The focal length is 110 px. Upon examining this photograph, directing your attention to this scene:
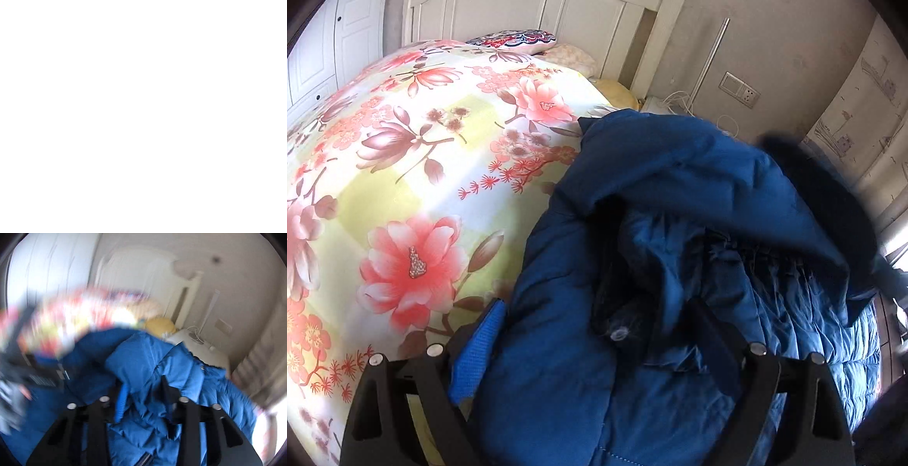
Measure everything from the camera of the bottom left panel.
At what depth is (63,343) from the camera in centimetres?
23.3

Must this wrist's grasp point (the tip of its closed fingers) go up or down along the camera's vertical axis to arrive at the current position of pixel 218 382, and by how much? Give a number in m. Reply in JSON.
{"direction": "down", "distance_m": 0.043}

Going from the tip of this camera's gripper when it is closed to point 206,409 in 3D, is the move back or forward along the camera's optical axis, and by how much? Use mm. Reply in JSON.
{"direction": "back", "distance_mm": 63}

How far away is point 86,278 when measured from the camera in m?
1.548

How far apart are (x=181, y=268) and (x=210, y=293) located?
13.75 inches

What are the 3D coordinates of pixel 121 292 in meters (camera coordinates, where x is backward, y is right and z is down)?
(-0.825, -0.195, -0.487)

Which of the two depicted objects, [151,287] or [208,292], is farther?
[151,287]

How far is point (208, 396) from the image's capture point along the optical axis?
0.175 metres

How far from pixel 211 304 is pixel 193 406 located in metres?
0.943

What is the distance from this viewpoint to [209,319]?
2.647 ft

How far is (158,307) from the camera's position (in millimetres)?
969

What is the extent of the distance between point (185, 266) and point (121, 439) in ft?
3.726

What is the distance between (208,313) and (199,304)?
0.368ft

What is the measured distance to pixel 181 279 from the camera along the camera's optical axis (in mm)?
781

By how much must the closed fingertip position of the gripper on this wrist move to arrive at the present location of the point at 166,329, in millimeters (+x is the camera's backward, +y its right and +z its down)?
(-709, 172, -210)

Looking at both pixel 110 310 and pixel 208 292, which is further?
pixel 208 292

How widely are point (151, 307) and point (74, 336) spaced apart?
2.486 feet

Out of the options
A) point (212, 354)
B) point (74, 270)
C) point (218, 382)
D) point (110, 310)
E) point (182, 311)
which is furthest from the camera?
point (74, 270)

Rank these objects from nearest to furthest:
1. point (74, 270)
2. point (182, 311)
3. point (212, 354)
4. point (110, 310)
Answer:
point (110, 310) → point (212, 354) → point (182, 311) → point (74, 270)

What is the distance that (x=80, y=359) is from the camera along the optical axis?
0.164 m

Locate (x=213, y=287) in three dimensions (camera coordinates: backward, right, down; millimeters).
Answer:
(-671, 573, -521)

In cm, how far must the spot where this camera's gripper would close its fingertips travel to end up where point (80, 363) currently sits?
11.2

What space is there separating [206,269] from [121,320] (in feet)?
2.842

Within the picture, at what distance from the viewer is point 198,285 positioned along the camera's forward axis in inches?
29.02

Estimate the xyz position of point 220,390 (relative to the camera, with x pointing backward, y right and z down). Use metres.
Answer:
(-0.196, 0.171, 0.088)

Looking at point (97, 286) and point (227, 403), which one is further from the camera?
point (97, 286)

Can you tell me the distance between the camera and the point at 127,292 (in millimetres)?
829
